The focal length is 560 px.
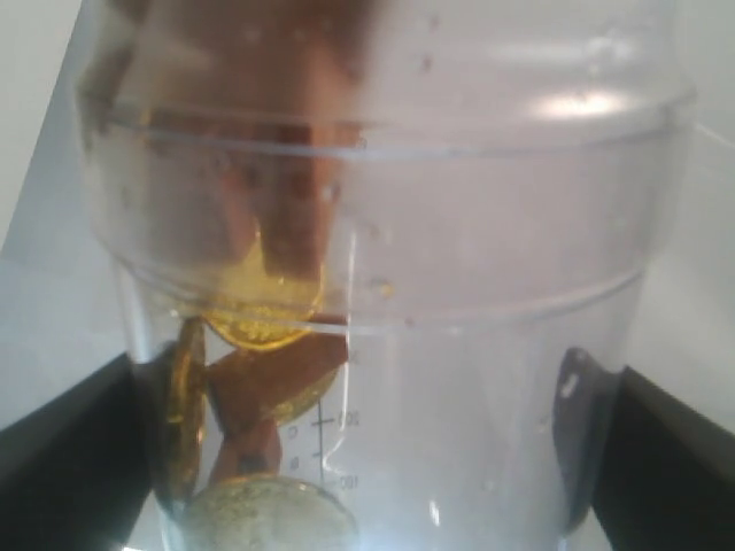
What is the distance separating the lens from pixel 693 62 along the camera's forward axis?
0.418 meters

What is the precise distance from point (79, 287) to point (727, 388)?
0.529 m

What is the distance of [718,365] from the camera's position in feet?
1.505

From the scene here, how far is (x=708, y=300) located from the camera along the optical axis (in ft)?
1.476

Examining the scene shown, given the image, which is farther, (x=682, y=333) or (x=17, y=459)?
(x=682, y=333)

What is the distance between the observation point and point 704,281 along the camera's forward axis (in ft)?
1.467

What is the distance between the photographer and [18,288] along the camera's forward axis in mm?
418

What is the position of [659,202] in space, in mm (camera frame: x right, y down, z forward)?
(220, -36, 427)

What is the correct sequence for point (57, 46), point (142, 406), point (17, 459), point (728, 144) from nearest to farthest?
point (17, 459), point (142, 406), point (57, 46), point (728, 144)

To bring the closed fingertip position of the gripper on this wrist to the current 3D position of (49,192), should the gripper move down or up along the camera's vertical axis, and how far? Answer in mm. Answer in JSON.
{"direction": "up", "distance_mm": 76}

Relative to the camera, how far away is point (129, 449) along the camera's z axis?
0.100 meters

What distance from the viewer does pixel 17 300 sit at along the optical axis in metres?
0.423

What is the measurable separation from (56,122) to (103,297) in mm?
146

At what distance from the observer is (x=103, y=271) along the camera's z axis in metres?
0.459

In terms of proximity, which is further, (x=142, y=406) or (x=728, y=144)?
(x=728, y=144)

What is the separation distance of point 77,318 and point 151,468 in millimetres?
405

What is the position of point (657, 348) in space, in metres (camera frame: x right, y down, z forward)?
(0.233, 0.078, 0.456)

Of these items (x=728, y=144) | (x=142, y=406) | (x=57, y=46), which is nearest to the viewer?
(x=142, y=406)

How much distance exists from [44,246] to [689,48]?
501 millimetres

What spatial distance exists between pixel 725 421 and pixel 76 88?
552 mm

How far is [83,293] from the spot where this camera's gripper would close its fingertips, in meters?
0.411

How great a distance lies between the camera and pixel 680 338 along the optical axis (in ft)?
1.493

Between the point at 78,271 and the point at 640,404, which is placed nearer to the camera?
the point at 640,404

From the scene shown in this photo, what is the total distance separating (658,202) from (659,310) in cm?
8.7

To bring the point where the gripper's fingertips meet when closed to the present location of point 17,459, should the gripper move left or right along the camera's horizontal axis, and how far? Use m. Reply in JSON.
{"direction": "left", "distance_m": 0.047}

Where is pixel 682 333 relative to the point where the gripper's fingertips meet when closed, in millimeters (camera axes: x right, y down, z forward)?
(250, 32, 334)

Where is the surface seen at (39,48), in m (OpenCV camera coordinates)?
(-0.195, -0.121, 0.342)
